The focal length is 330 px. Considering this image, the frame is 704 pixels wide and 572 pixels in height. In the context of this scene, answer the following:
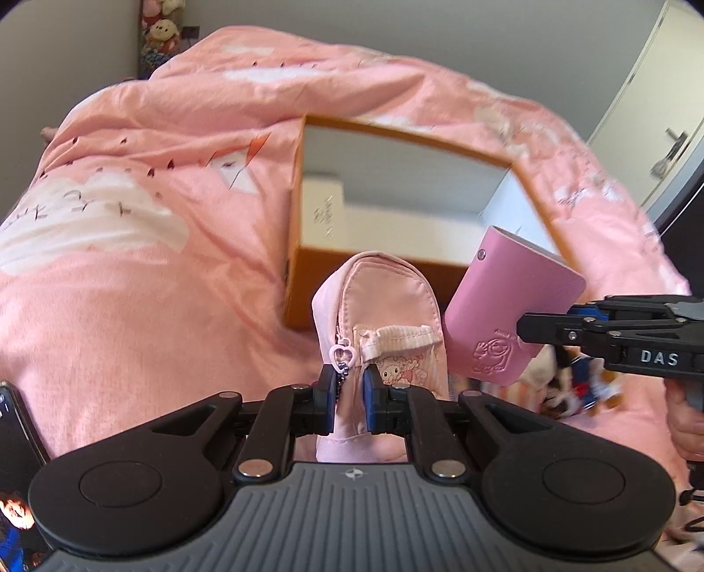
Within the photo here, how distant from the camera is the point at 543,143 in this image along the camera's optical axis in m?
0.891

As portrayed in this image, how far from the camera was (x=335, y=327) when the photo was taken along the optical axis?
0.509ft

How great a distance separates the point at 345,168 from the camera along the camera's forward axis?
0.402 meters

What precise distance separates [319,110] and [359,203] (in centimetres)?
20.1

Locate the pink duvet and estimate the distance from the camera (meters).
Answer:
(132, 286), 0.172 meters

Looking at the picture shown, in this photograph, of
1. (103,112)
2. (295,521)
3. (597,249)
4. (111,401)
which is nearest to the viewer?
(295,521)

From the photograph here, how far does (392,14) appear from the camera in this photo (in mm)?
1394

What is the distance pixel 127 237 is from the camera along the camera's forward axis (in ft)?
0.688

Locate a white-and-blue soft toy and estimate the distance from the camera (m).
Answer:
[572, 383], 0.272 m

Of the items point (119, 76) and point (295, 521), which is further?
point (119, 76)

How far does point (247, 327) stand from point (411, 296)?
16.4 centimetres

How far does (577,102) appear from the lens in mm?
1723

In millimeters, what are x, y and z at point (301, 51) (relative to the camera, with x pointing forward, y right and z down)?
(710, -141, -662)

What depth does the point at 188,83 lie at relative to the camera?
0.388 meters

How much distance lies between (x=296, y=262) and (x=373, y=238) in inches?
7.54

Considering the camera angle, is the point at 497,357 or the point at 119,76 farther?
the point at 119,76

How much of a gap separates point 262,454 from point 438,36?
2225 mm

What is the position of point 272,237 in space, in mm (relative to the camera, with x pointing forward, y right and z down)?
(349, -88, -62)

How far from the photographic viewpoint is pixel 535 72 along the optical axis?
1.604 meters
